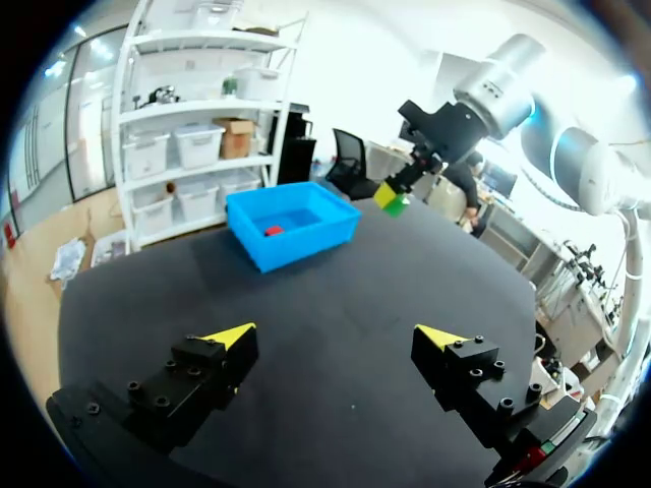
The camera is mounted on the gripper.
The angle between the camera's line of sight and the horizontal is 35 deg.
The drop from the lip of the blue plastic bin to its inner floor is 6.7 centimetres.
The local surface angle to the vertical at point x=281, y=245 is 4 deg.
